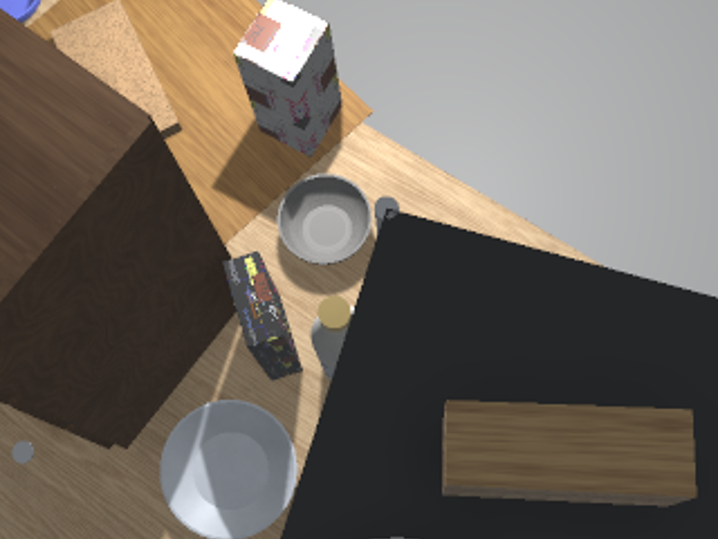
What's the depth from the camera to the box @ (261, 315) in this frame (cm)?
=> approximately 104 cm
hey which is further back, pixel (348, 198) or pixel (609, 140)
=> pixel (609, 140)
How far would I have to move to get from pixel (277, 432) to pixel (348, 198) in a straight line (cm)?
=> approximately 28 cm
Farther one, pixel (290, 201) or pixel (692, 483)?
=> pixel (290, 201)
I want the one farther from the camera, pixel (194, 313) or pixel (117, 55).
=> pixel (117, 55)
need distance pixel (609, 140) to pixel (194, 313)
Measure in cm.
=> approximately 118 cm
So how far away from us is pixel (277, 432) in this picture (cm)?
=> approximately 117 cm
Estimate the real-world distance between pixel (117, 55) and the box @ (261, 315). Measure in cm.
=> approximately 44 cm
